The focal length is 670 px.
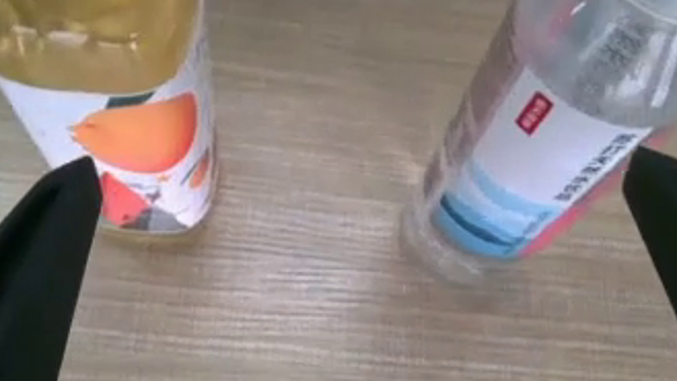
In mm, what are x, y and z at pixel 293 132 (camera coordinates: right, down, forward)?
(-23, -29, 332)

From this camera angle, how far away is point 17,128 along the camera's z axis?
0.314 metres

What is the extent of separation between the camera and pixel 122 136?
21.2cm

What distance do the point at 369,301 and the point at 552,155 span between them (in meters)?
0.130

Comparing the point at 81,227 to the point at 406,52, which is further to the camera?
the point at 406,52

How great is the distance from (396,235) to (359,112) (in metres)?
0.066

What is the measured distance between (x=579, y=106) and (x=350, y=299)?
0.512ft

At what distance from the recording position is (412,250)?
306 millimetres

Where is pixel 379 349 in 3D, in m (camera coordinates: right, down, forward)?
(0.018, 0.070, 0.294)

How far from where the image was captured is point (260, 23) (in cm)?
34.9

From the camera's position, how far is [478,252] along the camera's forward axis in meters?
0.273

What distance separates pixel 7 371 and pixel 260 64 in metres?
0.276

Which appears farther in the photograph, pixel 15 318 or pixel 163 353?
pixel 163 353

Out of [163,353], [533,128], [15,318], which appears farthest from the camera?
[163,353]

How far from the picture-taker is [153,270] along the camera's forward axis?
0.974 feet

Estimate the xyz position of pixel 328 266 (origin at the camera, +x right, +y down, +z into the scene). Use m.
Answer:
(-0.005, 0.035, 0.309)

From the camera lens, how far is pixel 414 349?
0.969 feet

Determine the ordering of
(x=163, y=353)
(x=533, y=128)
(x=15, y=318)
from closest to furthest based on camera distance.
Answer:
(x=15, y=318) → (x=533, y=128) → (x=163, y=353)

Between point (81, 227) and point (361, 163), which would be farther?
point (361, 163)

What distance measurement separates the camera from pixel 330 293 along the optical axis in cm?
30.4

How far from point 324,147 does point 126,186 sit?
113 mm

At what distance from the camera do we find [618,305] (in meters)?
0.313

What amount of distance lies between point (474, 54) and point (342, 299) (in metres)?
0.151
